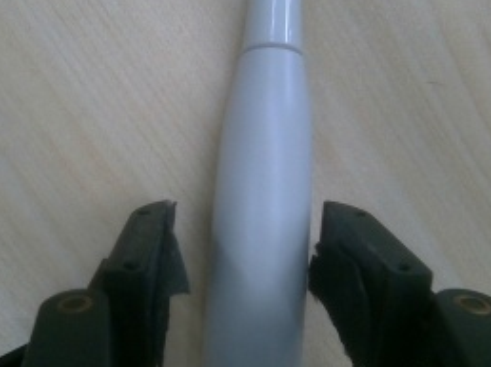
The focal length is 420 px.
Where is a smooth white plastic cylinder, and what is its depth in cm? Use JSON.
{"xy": [261, 219], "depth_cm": 8.7}
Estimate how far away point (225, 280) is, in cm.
8.9
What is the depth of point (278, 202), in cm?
8.8
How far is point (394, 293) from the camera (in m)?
0.068
